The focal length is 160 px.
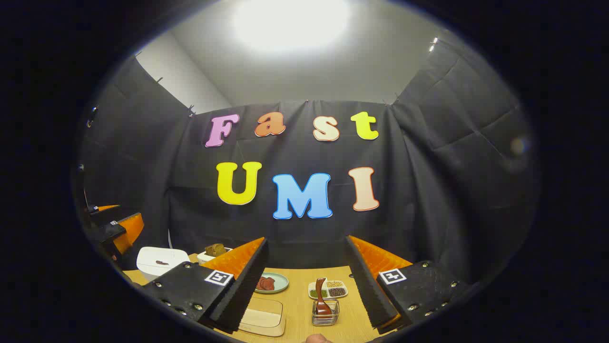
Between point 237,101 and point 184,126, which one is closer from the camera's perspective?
point 184,126

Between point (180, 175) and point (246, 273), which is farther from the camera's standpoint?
point (180, 175)

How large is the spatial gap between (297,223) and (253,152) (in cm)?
64.8

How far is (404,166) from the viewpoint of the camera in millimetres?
856

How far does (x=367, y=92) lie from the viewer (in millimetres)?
2426

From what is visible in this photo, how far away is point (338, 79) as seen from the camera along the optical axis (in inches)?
86.55

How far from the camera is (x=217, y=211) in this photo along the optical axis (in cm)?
92.0

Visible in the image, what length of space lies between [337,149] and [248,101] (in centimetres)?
276.8

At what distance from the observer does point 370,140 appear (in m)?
1.055

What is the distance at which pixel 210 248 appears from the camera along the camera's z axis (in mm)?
540

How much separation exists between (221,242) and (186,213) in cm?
39.7

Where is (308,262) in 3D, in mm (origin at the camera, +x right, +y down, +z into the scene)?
(15, 623, 808)

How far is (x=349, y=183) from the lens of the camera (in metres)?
0.956

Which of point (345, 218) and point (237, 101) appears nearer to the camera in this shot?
point (345, 218)

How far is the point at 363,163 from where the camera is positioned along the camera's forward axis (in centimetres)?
99.5

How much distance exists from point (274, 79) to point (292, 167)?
2.297 metres

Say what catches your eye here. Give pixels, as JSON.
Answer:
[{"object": "flat wooden box", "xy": [261, 317]}, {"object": "clear chopstick holder", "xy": [326, 317]}, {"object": "cooker", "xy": [159, 260]}]

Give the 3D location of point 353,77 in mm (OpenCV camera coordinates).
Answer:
(853, -1957, 2125)
